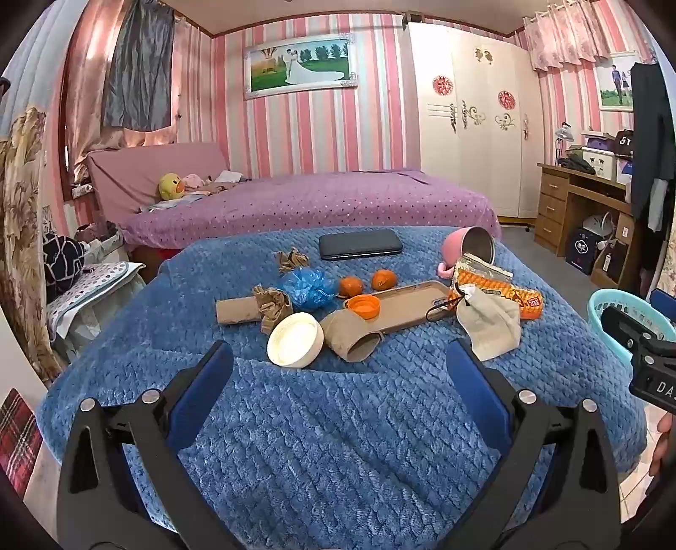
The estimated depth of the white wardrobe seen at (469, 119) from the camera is 2.03 m.
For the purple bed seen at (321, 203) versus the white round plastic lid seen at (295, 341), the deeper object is the purple bed.
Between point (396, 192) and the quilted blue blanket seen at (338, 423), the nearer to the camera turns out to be the quilted blue blanket seen at (338, 423).
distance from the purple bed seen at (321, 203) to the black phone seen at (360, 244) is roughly 0.70 m
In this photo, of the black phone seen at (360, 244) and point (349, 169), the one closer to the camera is the black phone seen at (360, 244).
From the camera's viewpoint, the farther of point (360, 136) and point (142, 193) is point (360, 136).
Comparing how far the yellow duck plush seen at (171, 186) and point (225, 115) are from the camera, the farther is point (225, 115).
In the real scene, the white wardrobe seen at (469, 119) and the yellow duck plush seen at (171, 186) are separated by 2.73 m, point to point.
